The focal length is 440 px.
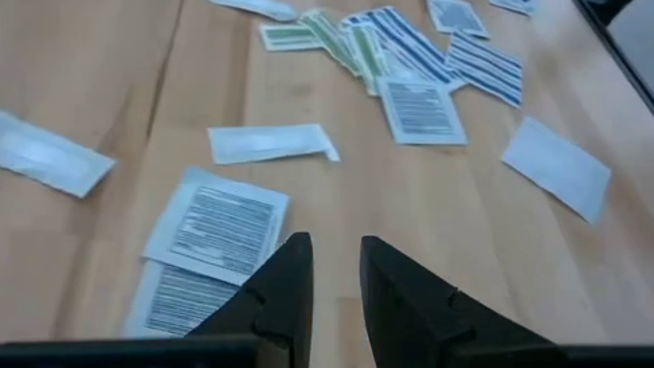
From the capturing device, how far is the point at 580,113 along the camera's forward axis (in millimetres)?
323

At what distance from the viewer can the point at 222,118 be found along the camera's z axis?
219mm

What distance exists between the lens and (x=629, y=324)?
8.66 inches

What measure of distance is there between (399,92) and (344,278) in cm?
13.1

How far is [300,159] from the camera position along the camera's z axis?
8.61 inches

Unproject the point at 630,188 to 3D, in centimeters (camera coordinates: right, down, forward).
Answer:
(19.3, 0.3, 28.7)

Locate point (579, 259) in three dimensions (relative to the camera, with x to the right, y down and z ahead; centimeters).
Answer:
(13.2, 4.0, 23.6)

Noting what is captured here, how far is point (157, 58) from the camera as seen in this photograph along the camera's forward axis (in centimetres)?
23.0

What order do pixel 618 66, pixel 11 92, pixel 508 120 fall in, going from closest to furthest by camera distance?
pixel 11 92 → pixel 508 120 → pixel 618 66

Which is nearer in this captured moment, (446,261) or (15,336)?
(15,336)

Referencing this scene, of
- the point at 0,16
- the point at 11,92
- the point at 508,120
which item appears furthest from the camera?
the point at 508,120

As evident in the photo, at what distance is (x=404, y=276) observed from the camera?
0.08 meters

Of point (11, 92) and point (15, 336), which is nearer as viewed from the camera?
point (15, 336)

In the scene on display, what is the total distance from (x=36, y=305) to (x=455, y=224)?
18.5 cm

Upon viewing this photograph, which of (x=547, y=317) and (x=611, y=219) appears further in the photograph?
(x=611, y=219)

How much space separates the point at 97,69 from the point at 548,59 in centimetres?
33.2

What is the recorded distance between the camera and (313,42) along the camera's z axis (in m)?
0.28

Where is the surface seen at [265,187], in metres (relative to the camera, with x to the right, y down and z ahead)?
(-0.029, 0.002, 0.203)

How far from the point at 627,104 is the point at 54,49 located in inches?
15.80

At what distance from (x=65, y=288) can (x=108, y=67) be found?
0.390 feet

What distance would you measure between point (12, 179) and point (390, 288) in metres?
0.16

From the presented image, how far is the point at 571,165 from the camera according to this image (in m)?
0.28

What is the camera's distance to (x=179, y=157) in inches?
7.78
